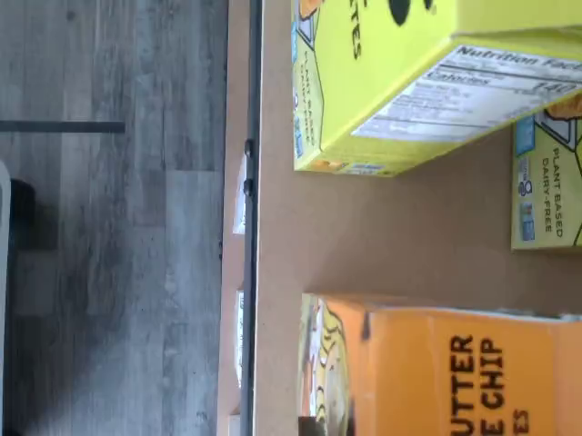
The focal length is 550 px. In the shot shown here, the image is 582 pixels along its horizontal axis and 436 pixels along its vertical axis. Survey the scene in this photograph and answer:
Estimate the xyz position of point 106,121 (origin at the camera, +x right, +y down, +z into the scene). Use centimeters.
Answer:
(-32.9, -18.3, 94.6)

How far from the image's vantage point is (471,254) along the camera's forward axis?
0.265 metres

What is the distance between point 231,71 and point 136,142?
0.204 m

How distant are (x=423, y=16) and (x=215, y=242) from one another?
84.8 centimetres

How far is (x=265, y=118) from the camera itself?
0.840ft

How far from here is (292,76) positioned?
0.843ft

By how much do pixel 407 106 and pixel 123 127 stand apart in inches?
34.33

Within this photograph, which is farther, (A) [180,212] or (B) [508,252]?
(A) [180,212]

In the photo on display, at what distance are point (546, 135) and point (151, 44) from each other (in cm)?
86.3

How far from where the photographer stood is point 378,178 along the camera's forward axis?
261 millimetres

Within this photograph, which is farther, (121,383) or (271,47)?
(121,383)

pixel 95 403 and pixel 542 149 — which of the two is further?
pixel 95 403

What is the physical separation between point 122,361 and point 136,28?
0.573 m

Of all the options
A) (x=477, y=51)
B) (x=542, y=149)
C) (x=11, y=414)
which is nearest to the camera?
(x=477, y=51)

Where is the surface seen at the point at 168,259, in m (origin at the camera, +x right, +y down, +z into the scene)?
(-0.222, 0.053, 0.936)

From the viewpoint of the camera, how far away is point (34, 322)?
89.6 centimetres

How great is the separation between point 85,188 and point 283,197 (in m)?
0.764

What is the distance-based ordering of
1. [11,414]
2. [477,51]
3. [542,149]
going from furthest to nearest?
[11,414] > [542,149] > [477,51]

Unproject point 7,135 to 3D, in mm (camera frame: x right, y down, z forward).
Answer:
(-486, -154, 923)

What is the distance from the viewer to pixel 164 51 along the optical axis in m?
0.974

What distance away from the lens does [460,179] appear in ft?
0.880

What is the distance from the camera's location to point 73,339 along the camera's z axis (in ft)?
2.955

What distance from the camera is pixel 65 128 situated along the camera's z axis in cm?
93.6
